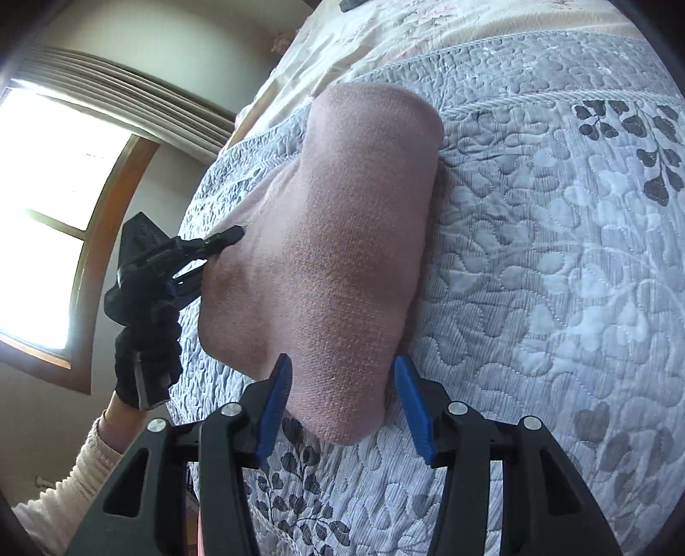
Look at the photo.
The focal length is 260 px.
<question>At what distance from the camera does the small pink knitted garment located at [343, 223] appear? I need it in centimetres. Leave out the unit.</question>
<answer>15.9</answer>
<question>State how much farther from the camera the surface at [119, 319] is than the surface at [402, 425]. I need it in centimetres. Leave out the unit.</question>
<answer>3.0</answer>
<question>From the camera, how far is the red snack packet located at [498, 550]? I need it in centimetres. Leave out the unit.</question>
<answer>not in this picture</answer>
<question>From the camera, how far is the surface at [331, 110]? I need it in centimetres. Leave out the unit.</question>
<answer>17.2</answer>
